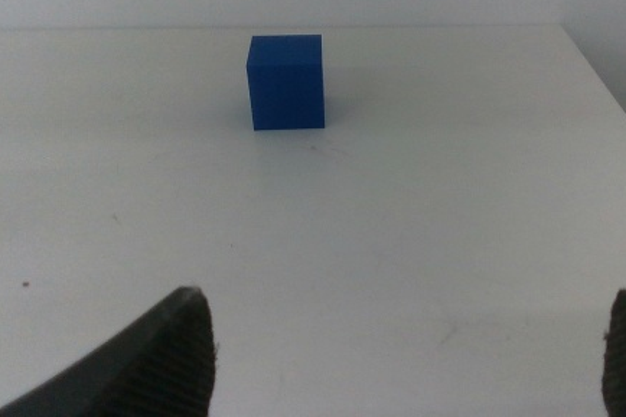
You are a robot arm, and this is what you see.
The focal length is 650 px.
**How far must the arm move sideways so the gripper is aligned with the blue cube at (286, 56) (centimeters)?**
left 7.0

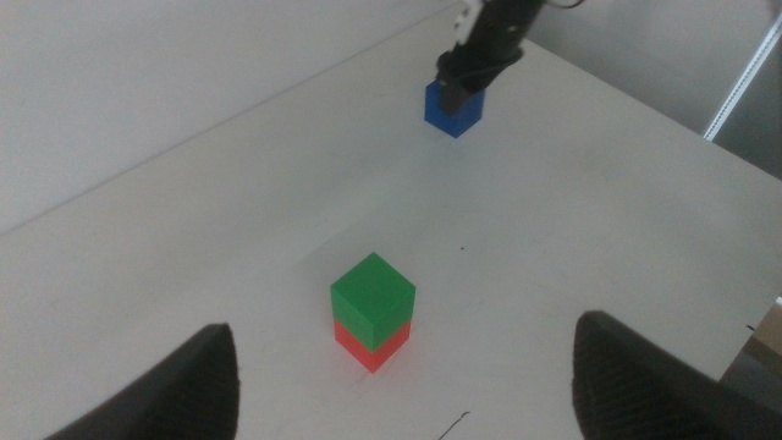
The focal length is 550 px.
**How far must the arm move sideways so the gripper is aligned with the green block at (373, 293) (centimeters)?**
left 1.8

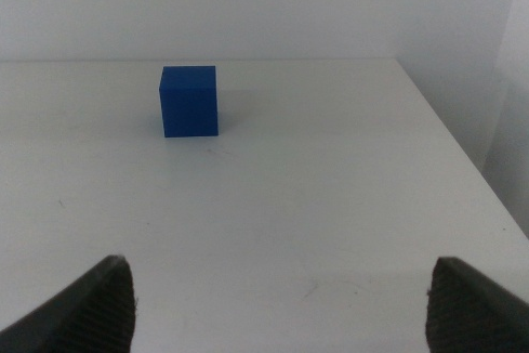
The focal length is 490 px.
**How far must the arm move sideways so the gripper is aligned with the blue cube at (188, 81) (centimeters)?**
left 7.0

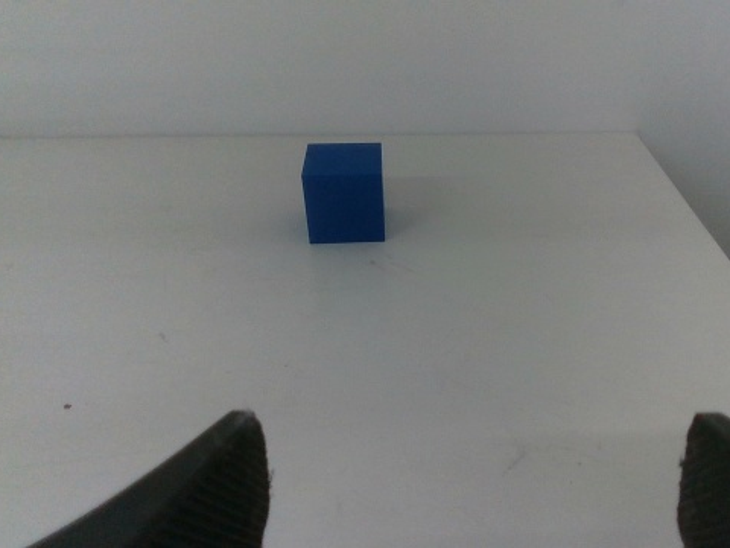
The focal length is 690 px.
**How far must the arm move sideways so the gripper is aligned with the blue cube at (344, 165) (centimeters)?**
left 7.0

